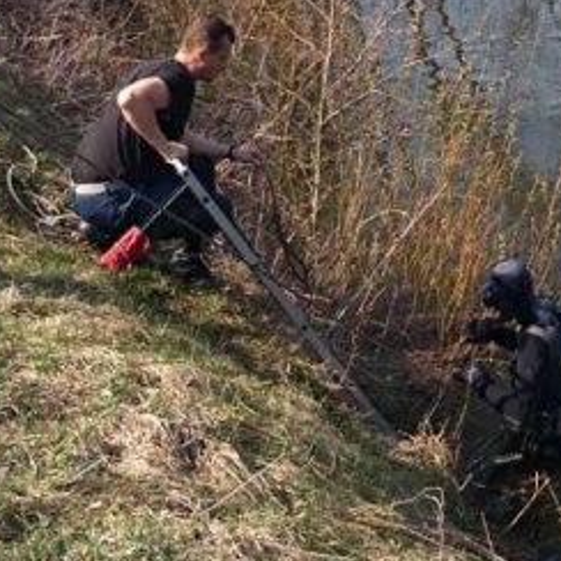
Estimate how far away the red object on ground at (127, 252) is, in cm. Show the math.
Edge pixels: (105, 269), (144, 231)
Actual span ~ 22.9 cm
Apparent span = sqrt((144 - 105)**2 + (269 - 231)**2) = 54 px
Focal length ~ 1340 px
Distance from the camera = focal length * actual span / apparent span = 1340 * 22.9 / 54 = 568.3 cm
